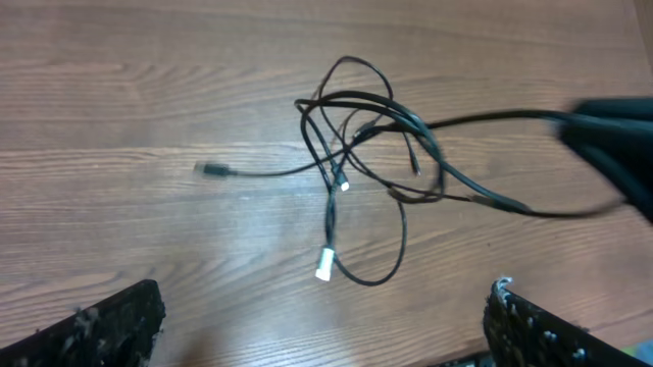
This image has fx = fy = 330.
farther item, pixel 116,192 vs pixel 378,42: Pixel 378,42
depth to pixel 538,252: 61.2 centimetres
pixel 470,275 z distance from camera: 56.3 centimetres
